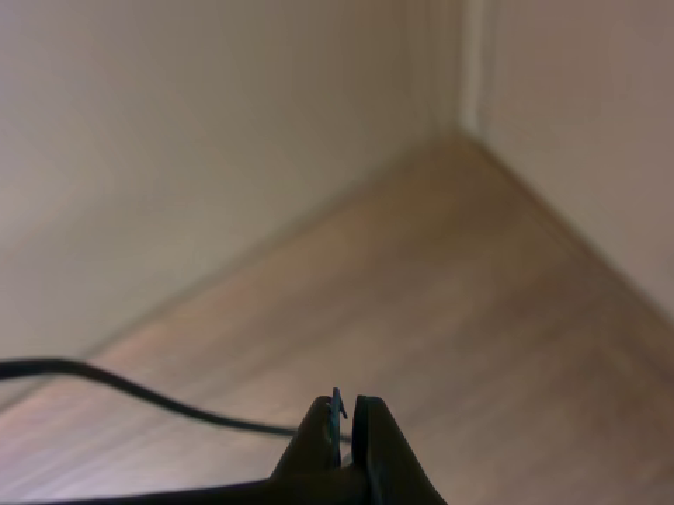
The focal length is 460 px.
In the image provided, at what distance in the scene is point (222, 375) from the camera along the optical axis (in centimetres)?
47.2

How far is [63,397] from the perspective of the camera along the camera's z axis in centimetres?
50.1

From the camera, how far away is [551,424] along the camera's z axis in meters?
0.384

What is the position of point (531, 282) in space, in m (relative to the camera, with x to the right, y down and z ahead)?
(0.193, 0.030, 0.445)

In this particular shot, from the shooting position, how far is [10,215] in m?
0.356

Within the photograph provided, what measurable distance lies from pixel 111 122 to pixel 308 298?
25.0cm

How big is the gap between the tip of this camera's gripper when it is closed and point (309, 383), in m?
0.367

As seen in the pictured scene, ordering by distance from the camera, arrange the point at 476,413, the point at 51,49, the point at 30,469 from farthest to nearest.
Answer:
the point at 30,469 > the point at 476,413 > the point at 51,49

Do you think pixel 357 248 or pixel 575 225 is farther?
pixel 357 248

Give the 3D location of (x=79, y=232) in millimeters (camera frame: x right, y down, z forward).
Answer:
(-223, -18, 399)

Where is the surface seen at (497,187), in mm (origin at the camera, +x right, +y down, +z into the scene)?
(181, -73, 503)

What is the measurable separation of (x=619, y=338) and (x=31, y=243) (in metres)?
0.517

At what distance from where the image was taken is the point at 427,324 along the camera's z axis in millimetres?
450

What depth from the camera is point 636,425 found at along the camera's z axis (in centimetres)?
36.9

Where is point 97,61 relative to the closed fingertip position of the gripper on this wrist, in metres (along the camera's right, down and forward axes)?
(-0.161, -0.162, 0.210)

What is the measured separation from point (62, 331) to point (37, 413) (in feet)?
0.339

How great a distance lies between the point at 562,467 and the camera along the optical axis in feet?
1.205

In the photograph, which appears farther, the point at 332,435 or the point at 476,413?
the point at 476,413

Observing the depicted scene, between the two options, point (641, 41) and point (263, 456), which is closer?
point (641, 41)

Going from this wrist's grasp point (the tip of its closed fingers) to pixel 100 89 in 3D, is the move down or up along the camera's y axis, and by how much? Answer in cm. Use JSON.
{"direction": "up", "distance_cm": 14.9}

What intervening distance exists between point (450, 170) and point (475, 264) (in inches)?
4.89

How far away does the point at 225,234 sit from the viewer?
1.618 feet

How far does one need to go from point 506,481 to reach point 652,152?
0.278m

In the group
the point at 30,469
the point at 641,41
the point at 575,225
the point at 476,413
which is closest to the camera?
the point at 641,41

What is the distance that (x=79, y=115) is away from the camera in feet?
1.068

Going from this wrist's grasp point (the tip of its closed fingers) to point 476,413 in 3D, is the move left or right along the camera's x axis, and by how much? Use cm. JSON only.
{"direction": "right", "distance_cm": 12.2}

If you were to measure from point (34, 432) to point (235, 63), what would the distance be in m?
0.438
